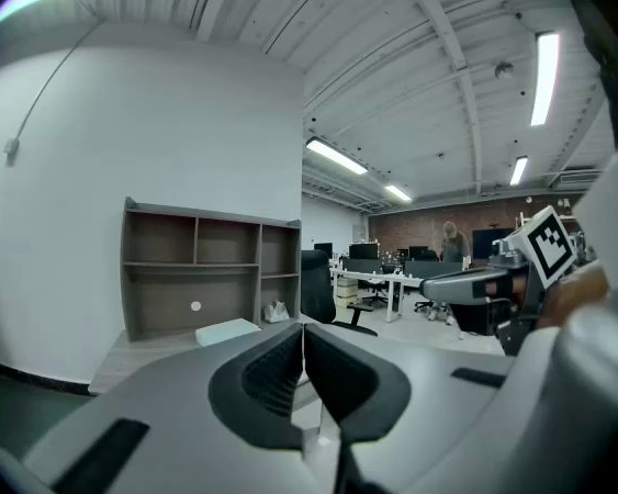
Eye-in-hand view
Prompt: Report the depth value at the surface at (363, 161). I need it in metres. Reply in plain English.
Response: Somewhere near 3.05 m.

Prompt: At what distance from the camera does the surface at (343, 100) appear? I need it in metres. Reply in plain English.
Response: 1.61 m, roughly.

Prompt: Estimate how far from the lens the surface at (382, 104) is. I need it in metres. Reply in plain English.
Response: It's 1.61 m away.

Prompt: What's the distance from my viewpoint to the surface at (406, 271)? I need it in metres. Reply in plain English.
Response: Looks like 2.31 m.

Prompt: How far does the surface at (356, 175) lie from the point of view of this shot? I need it in metres. Reply in plain English.
Response: It's roughly 3.58 m from the lens.

Prompt: Please tell me the depth of the surface at (350, 283) as seen from the camera. I need it in metres. Reply in plain English.
Response: Approximately 3.40 m.

Prompt: Tell me if the surface at (385, 298) is nearer to the camera than 8 m. True or false?
Response: True.

